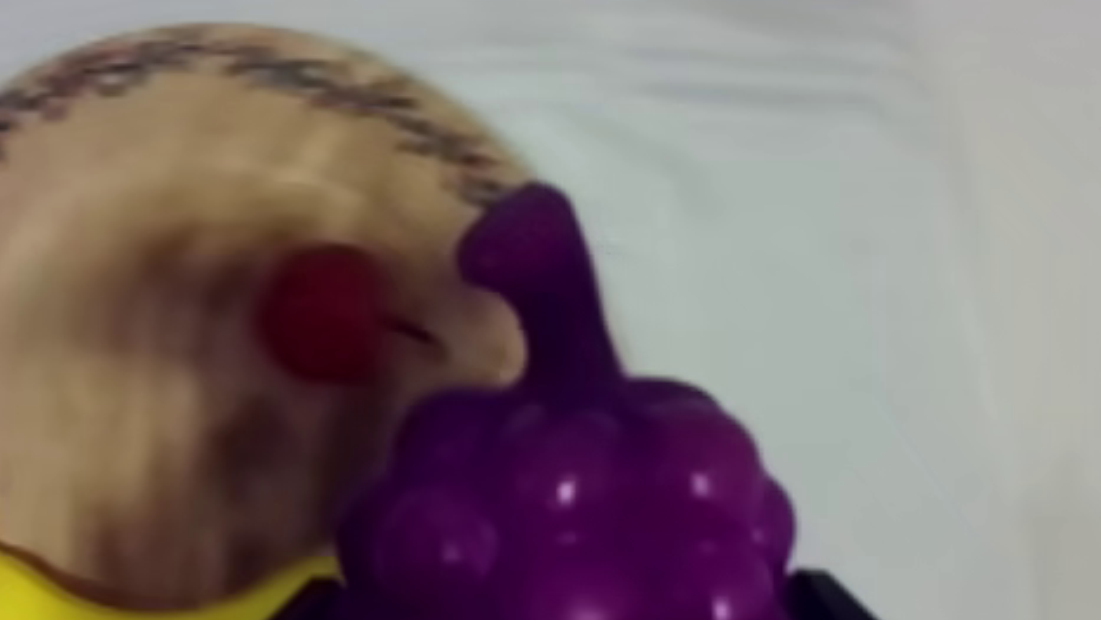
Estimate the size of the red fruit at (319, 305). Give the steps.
Real size ≈ 4.6 cm
Edge pixels: (319, 248), (319, 380)
Apparent size = 380 − 248 = 132 px
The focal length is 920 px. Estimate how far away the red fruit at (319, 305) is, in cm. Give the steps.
Depth = focal length × real size / apparent size = 920 × 4.6 / 132 = 32.1 cm
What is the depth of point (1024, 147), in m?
0.473
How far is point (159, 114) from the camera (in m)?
0.310
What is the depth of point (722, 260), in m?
0.420
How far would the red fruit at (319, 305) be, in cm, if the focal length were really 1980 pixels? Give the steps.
Depth = focal length × real size / apparent size = 1980 × 4.6 / 132 = 69.0 cm
